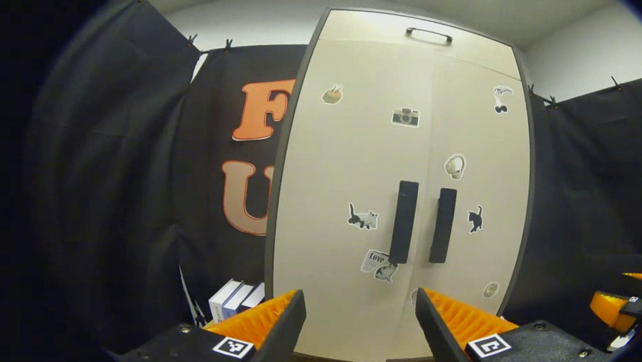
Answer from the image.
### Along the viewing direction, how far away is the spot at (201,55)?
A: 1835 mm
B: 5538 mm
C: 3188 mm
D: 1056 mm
D

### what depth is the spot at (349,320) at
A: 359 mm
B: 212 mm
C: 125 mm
A

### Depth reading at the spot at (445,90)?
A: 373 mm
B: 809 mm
A

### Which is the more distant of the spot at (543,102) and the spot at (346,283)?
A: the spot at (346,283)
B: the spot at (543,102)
B

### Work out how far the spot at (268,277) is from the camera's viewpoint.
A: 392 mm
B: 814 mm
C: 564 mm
A

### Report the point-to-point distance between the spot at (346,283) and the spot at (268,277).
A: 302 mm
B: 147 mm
B

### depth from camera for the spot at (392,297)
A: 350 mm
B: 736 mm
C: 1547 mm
A

